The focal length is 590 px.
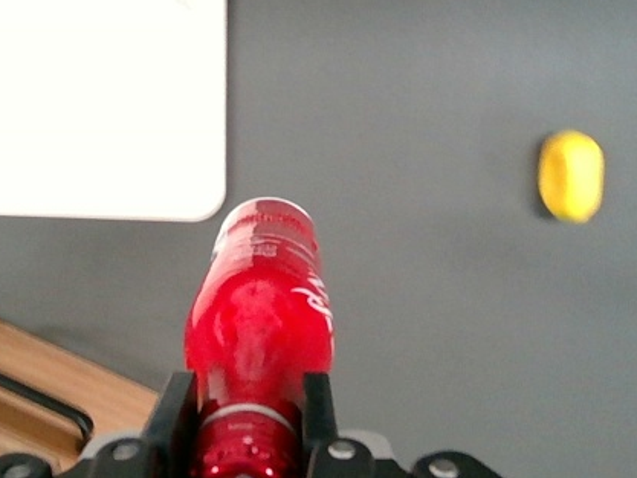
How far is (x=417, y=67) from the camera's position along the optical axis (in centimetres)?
54.9

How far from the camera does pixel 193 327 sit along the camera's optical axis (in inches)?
7.17

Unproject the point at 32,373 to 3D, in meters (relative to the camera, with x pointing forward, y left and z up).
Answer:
(0.556, 0.276, -0.130)

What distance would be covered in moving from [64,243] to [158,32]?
9.11 inches

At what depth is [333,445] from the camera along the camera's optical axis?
4.49 inches

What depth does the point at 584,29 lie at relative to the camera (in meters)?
0.546

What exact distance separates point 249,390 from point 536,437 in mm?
602

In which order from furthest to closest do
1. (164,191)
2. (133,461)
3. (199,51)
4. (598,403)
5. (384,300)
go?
(598,403) > (384,300) > (164,191) > (199,51) > (133,461)

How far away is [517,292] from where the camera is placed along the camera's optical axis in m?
0.617

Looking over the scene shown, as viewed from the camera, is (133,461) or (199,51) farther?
(199,51)

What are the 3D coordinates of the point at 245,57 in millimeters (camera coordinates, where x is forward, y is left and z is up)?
(539, 69, 170)

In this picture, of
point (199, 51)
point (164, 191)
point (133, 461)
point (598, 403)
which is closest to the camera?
point (133, 461)

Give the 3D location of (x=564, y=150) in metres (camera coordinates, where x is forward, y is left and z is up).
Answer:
(0.541, -0.221, 0.081)

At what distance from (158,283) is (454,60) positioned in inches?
14.32

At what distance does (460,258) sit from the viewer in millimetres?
605

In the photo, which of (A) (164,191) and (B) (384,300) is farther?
(B) (384,300)

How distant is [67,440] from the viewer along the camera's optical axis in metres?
0.500

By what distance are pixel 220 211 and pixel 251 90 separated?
12.2 centimetres

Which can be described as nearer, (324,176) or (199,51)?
(199,51)

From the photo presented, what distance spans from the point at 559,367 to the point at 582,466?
12.6 centimetres

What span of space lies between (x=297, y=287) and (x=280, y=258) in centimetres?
2.1

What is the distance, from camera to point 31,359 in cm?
57.4

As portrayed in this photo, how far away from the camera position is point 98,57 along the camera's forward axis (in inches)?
20.91
